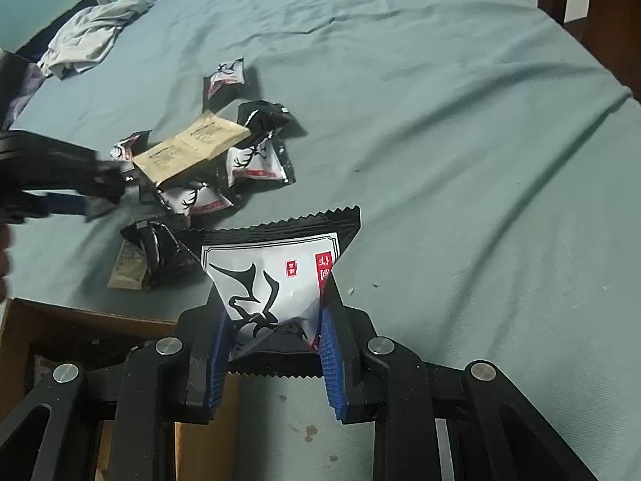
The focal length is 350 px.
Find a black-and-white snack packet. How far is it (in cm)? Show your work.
Location: (268, 271)
Edges: (268, 223), (283, 333)
Size in the image = √((283 − 268)² + (333 − 223)²) = 111 px
Actual size ≈ 3.5 cm
Depth = focal length × actual size ÷ size in the image = 350 × 3.5 ÷ 111 = 11.0 cm
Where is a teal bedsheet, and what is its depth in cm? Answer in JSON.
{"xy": [538, 233], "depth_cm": 18.8}
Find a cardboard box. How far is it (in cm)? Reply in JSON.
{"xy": [205, 450], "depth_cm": 14.5}
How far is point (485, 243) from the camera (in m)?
0.199
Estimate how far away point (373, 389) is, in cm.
6.7
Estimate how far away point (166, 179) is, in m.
0.277
